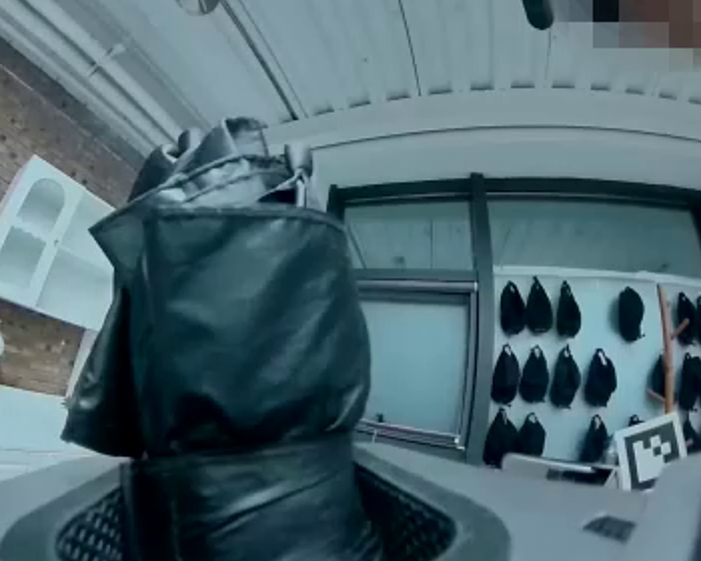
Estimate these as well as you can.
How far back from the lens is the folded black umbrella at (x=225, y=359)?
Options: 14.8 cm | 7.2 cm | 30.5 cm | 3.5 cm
7.2 cm
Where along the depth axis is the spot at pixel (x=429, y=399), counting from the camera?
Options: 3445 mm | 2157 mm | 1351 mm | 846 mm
1351 mm
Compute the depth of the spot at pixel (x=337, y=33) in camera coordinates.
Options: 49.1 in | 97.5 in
49.1 in
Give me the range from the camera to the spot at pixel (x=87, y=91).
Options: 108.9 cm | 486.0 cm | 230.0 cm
108.9 cm
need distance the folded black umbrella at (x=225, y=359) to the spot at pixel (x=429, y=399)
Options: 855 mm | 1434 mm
1434 mm
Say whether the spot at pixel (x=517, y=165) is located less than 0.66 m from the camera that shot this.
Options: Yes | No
No
